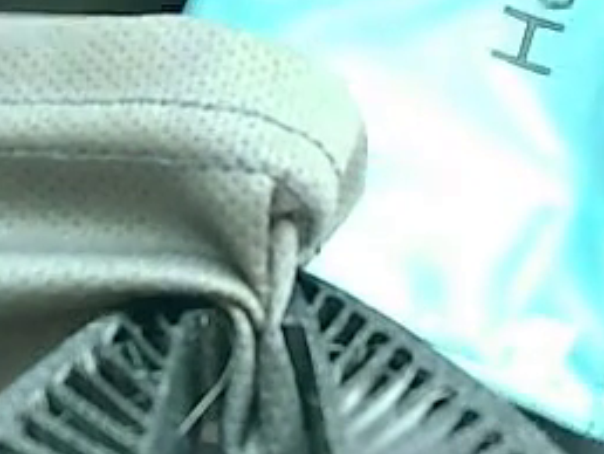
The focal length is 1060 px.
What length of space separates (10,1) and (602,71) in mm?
188

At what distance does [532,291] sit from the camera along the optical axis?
28.3 cm

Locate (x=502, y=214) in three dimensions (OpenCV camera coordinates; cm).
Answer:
(5.3, -0.4, 28.4)

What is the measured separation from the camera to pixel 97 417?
0.337 ft

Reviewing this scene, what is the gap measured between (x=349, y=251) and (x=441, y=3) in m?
0.074

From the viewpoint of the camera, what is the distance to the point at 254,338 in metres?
0.125

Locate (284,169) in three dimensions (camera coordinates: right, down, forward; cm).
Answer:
(-0.2, -0.7, 12.3)

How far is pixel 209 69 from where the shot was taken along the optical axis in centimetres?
12.8

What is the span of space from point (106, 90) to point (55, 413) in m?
0.042

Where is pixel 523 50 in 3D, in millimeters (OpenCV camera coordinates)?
(61, -49, 290)

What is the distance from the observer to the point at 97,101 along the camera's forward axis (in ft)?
0.422

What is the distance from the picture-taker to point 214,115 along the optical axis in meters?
0.125

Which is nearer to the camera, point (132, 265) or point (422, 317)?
point (132, 265)

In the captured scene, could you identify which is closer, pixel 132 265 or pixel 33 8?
pixel 132 265

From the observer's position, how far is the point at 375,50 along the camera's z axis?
0.282 m

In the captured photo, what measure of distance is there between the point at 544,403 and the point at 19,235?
0.608ft

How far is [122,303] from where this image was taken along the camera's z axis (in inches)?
5.05

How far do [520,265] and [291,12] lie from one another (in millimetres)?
91

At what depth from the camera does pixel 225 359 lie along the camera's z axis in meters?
0.125

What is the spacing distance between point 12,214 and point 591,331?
0.189m
